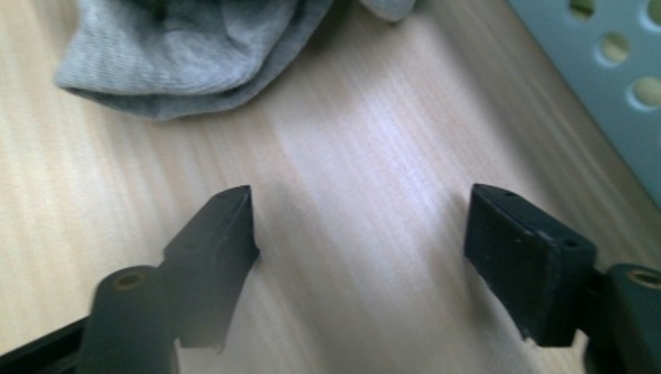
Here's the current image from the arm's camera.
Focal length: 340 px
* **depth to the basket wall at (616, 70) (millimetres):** 94
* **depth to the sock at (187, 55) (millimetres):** 97
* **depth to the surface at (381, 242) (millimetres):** 107
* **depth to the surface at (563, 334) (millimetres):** 65
